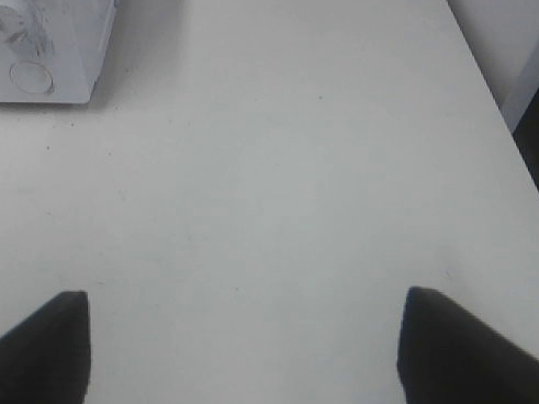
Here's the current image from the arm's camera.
Prompt: Kindly provide the distance between the microwave near x=0, y=21 and the round button near x=30, y=76. Say it as you would aloud.
Response: seven centimetres

Prompt: Does the round button near x=30, y=76 measure less than 2 centimetres from side to side? (yes/no)
Response: no

Prompt: Find the distance between the microwave near x=0, y=21 and the camera. Say it as you would aloud.
Response: forty-two centimetres

